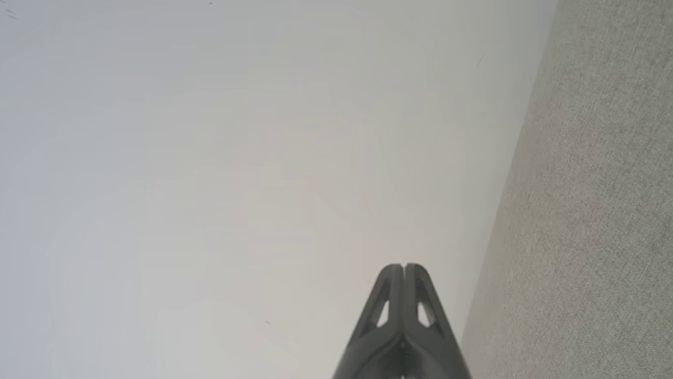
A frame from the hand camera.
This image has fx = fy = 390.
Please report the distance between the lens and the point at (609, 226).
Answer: 7.5 in.
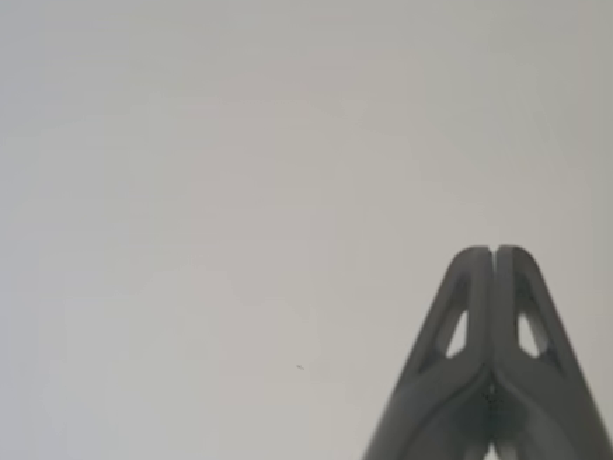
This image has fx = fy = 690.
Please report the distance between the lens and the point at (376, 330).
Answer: 26.7 in.
